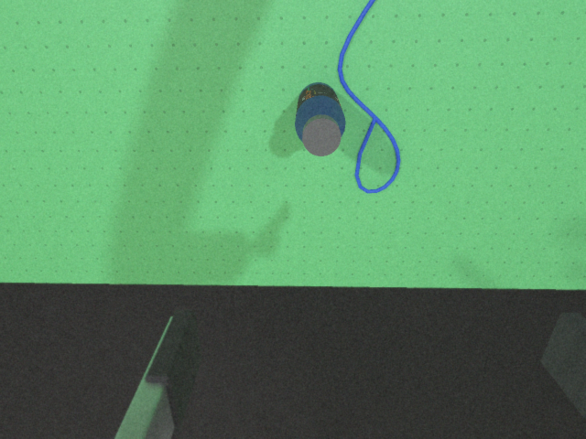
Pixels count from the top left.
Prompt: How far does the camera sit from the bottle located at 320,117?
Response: 27.4 centimetres.

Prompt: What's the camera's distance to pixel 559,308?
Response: 159.7 centimetres from the camera.

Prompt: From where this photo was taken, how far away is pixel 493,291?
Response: The camera is 156.4 centimetres from pixel 493,291.

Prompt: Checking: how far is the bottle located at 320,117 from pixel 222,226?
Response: Looks like 24.9 centimetres.

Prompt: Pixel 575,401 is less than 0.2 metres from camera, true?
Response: Yes.

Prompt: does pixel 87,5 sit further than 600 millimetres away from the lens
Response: No.

